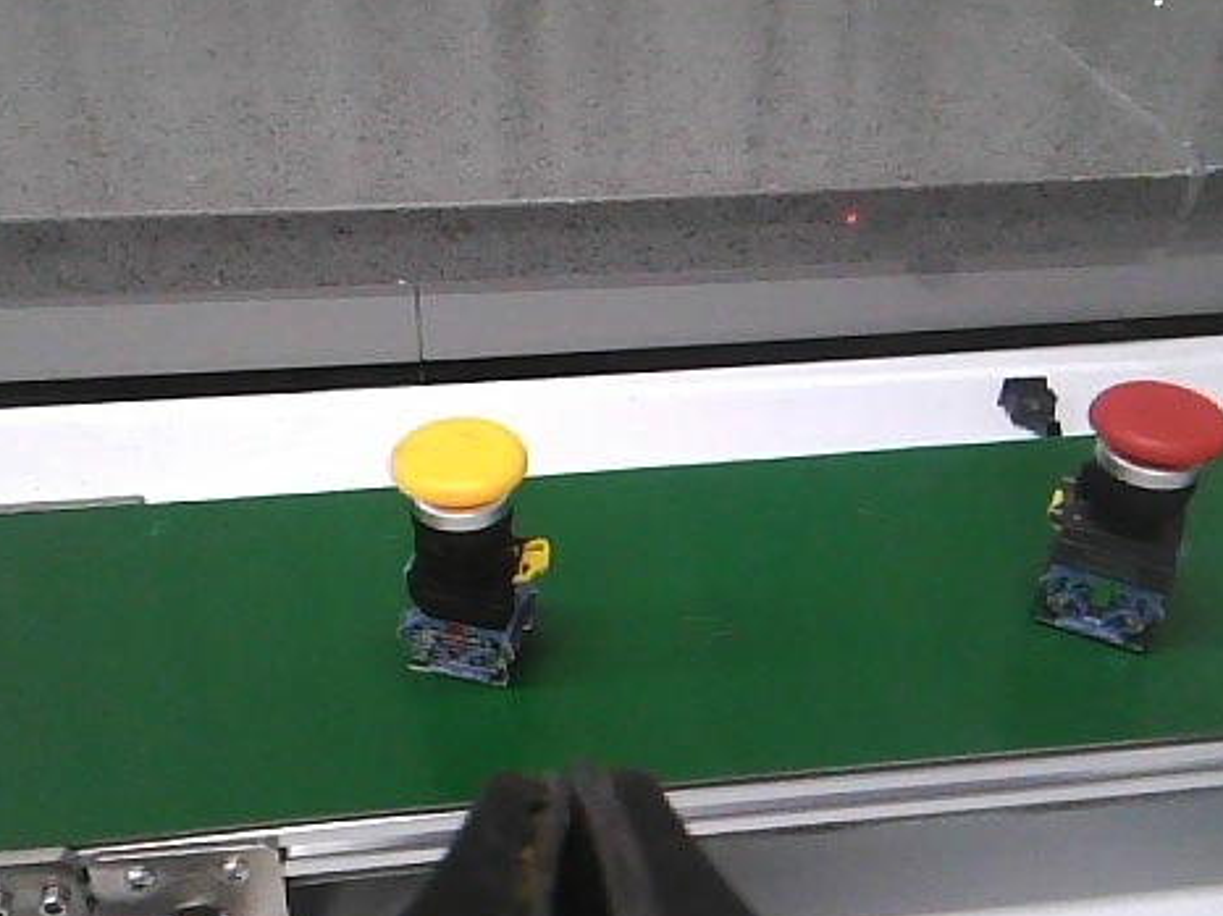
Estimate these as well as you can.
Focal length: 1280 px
Prompt: If the red button at (1156, 423) shifted slightly right in the frame, would the horizontal distance between the red button at (1156, 423) and the yellow button at (455, 463) shrink?
Response: No.

Prompt: To pass between the yellow button at (455, 463) and the red button at (1156, 423) without going around either, which side of the yellow button at (455, 463) should the fingers skim past, right or left?
Response: Right.

